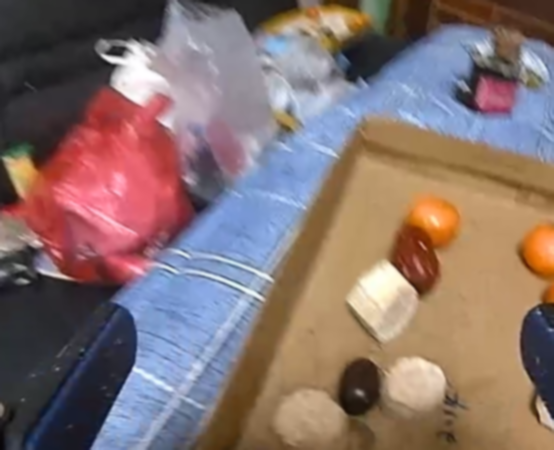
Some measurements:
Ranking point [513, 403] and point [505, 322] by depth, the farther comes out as point [505, 322].
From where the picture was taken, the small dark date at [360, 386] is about 20.5 centimetres away.
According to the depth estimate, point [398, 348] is 23.9 centimetres from the camera.
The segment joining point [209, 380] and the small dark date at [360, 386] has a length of 6.8 centimetres.
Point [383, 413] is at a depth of 21.0 centimetres.
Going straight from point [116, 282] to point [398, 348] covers 51.9 centimetres.
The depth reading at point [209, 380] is 21.5 centimetres.
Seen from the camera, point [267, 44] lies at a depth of 102.1 centimetres.
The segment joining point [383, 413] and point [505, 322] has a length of 9.5 centimetres.
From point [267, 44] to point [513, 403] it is 95.6 centimetres.
